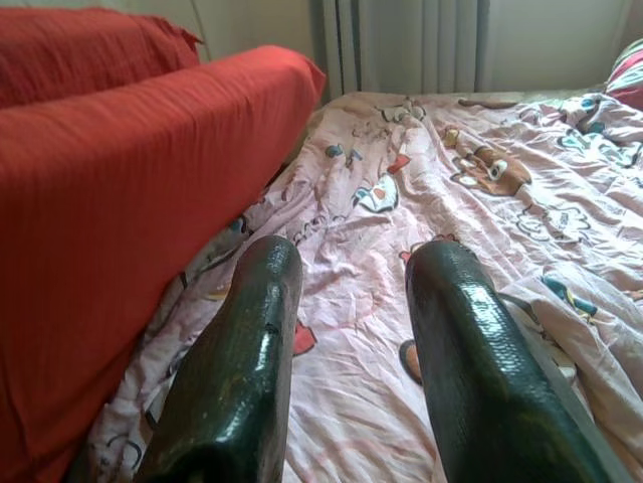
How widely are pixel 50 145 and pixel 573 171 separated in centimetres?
93.7

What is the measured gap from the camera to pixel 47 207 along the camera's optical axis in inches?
10.57

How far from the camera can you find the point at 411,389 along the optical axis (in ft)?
1.609

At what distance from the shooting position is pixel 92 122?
0.301 metres

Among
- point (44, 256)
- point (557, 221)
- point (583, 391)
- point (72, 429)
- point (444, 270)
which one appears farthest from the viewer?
point (557, 221)

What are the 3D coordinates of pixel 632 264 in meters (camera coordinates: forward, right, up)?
(0.575, 0.443, -0.032)

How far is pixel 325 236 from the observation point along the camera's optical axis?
725mm

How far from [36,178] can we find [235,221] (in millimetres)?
568

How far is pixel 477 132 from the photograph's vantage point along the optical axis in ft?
3.537

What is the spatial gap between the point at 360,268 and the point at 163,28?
0.545 m

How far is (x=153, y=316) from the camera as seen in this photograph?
2.172 ft

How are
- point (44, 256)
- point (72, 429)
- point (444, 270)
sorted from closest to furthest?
point (444, 270)
point (44, 256)
point (72, 429)

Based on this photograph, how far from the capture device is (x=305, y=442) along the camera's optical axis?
452 mm

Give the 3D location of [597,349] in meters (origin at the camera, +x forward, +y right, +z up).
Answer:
(0.409, 0.279, -0.110)

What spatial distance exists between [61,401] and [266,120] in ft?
1.375

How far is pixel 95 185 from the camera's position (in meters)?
0.300

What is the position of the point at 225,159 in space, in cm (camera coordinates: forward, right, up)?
(48.9, -11.8, 9.9)

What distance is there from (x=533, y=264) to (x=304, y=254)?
14.77 inches

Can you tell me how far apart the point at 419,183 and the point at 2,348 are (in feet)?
2.433

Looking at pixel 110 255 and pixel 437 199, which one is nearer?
pixel 110 255

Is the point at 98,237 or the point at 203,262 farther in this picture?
the point at 203,262

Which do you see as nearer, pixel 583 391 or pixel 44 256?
pixel 44 256

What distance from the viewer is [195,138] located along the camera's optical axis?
408 mm
